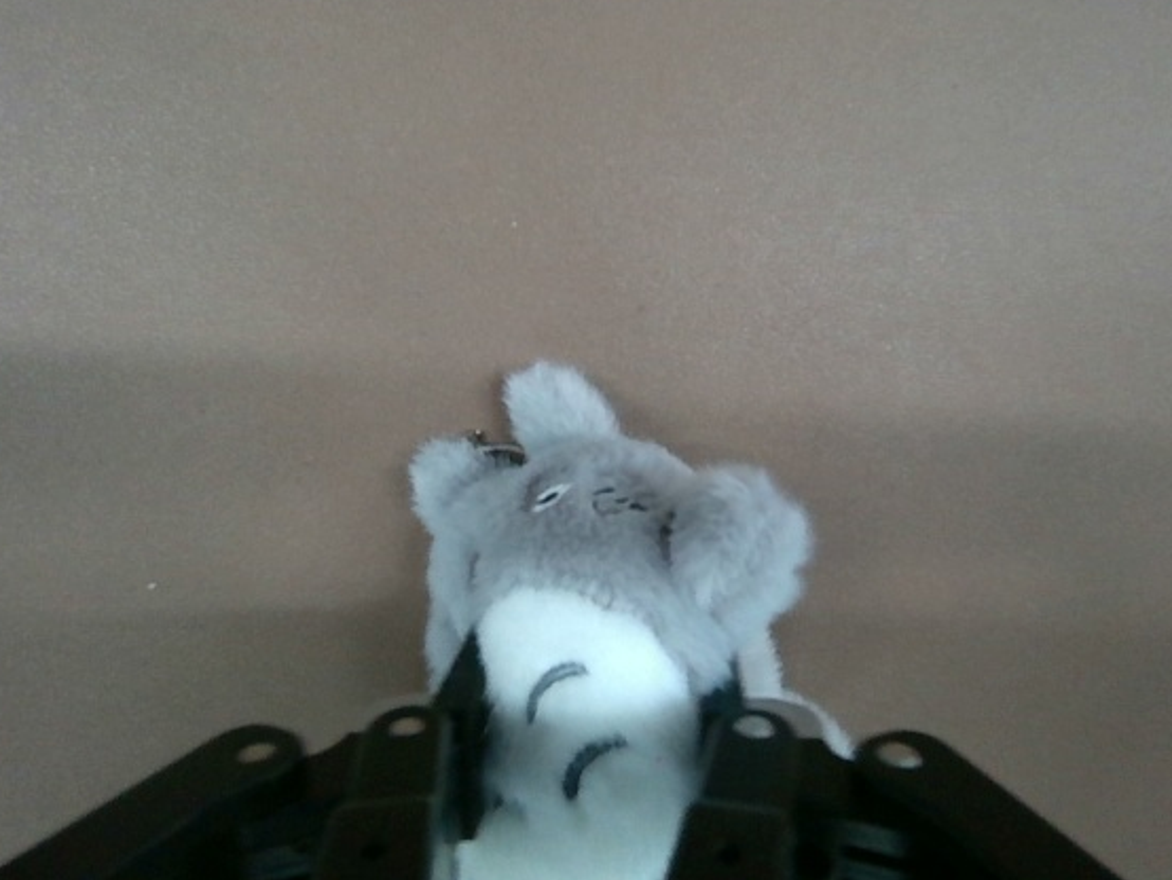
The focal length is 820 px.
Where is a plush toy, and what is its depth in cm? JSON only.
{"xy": [618, 576], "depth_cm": 13.4}
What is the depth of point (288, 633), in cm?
17.9
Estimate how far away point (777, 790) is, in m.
0.104
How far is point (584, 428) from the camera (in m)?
0.179
